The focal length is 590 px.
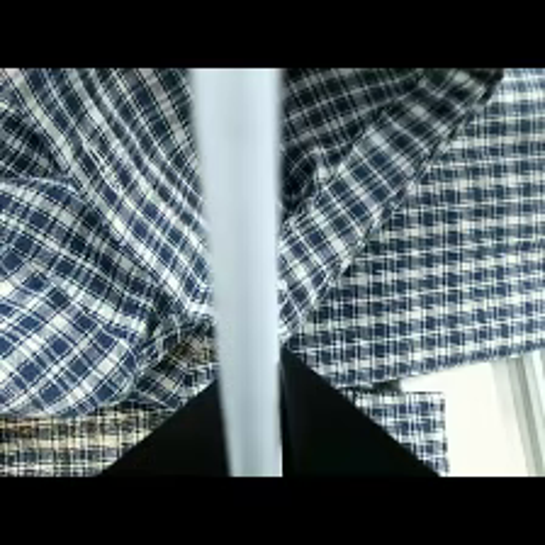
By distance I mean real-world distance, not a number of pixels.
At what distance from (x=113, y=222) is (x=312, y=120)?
4.02 inches

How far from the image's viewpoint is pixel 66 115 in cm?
23.0

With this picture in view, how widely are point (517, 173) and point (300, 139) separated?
4.63 inches

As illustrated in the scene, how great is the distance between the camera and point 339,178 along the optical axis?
247mm

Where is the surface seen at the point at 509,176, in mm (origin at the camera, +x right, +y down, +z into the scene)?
(129, -54, 296)

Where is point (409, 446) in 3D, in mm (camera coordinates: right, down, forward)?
(80, 85, 300)

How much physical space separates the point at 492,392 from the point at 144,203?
209 mm

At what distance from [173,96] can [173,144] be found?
0.063ft

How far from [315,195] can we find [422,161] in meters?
0.06

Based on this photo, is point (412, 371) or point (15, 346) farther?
point (412, 371)

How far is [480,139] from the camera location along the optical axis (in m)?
0.29

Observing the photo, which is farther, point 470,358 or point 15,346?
point 470,358

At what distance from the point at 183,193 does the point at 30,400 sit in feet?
0.33

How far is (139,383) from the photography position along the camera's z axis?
0.814 ft

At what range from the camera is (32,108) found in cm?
22.9

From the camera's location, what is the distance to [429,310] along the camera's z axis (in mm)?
294

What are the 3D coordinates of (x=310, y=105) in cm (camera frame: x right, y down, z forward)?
(2.5, -8.0, 26.5)

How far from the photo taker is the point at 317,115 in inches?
10.41

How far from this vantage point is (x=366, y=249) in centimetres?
28.8

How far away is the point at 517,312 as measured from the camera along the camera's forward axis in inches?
11.74
